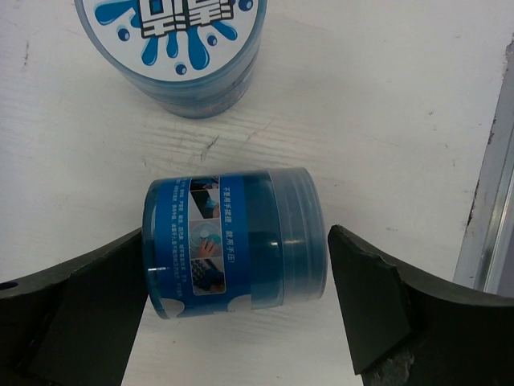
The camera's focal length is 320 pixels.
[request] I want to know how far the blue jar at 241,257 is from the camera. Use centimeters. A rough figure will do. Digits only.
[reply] 12
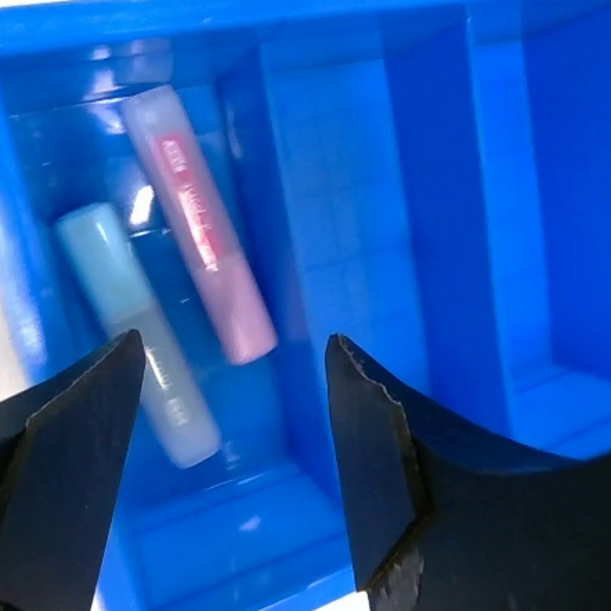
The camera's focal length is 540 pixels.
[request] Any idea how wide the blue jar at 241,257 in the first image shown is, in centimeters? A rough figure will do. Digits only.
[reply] 7
